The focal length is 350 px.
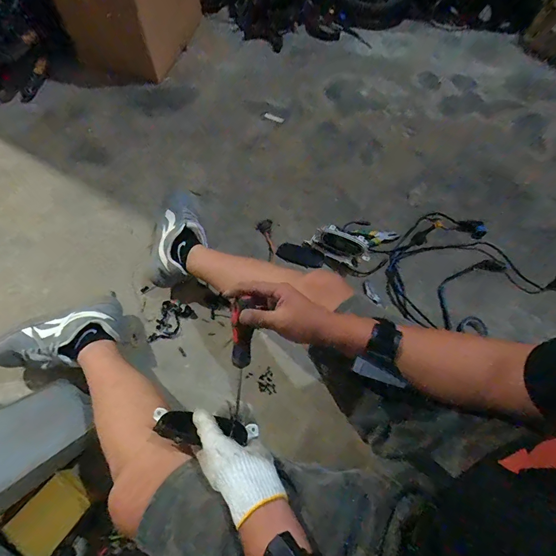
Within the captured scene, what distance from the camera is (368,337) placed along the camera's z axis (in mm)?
458

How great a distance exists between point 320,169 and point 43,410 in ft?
3.06

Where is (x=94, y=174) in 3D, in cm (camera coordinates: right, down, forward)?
(-56.8, -32.0, 107.0)

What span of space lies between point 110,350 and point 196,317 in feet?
0.72

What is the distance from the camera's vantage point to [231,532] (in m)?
0.40

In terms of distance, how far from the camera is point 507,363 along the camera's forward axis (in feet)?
1.36

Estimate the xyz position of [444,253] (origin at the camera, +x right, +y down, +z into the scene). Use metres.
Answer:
(0.470, -0.070, 0.979)

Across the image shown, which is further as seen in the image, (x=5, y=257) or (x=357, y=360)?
(x=5, y=257)

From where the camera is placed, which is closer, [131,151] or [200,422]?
[200,422]

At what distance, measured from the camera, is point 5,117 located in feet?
3.75

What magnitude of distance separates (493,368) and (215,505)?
376 mm

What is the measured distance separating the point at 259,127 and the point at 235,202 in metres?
0.24

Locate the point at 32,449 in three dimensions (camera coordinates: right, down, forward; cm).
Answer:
(-43.3, 30.2, 61.2)

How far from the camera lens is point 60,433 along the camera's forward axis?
66.5cm

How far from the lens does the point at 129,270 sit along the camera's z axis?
0.94m

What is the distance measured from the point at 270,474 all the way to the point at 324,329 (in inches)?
7.54

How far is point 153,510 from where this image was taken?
16.85 inches

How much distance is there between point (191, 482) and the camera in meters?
0.44

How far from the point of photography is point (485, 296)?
2.947 feet

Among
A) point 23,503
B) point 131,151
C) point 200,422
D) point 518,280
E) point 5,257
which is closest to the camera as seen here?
point 200,422

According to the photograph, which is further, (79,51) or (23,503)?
(79,51)

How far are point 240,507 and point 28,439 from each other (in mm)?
455

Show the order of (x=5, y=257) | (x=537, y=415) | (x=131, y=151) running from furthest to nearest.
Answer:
(x=131, y=151), (x=5, y=257), (x=537, y=415)
